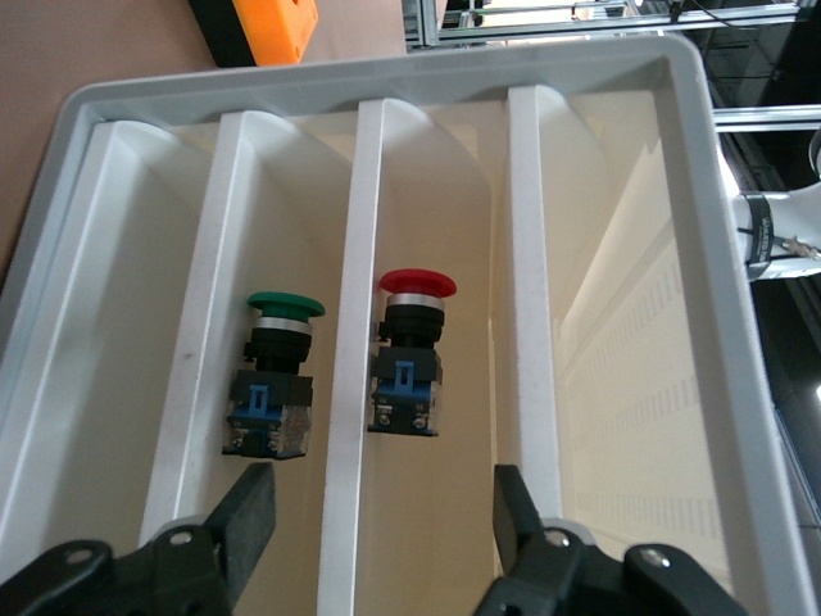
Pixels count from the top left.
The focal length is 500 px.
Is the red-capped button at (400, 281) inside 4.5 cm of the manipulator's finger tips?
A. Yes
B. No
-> B.
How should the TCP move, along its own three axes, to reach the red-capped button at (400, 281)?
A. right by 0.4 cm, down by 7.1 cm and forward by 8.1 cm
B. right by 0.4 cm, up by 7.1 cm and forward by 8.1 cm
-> B.
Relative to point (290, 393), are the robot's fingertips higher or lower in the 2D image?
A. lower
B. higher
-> A.
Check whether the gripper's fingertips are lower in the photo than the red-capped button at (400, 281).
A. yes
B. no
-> A.
